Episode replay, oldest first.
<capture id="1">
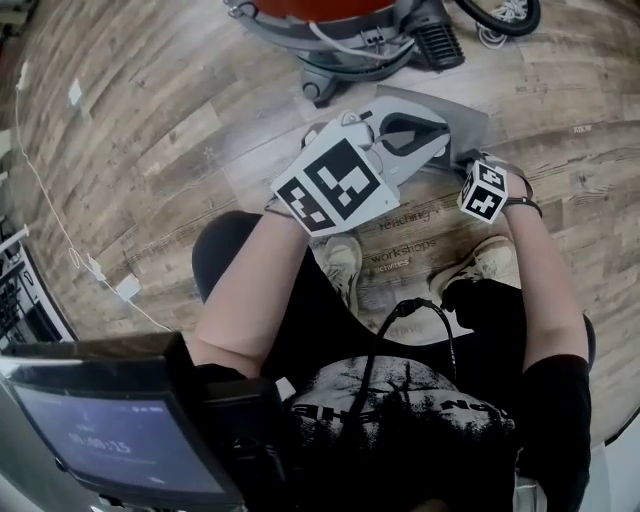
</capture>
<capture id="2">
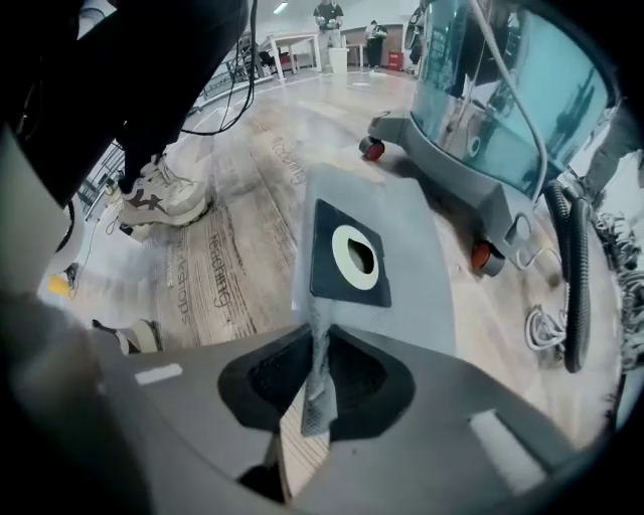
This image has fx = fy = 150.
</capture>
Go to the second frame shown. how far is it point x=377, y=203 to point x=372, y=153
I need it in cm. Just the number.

15

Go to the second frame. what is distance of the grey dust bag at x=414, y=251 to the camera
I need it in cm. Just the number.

19

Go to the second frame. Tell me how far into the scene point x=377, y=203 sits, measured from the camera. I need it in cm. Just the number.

23

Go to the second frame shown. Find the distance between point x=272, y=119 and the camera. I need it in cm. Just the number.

49

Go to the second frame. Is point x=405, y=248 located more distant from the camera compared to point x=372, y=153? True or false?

false

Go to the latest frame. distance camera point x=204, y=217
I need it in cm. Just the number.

28

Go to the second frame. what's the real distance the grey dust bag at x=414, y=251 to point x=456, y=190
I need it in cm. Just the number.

12

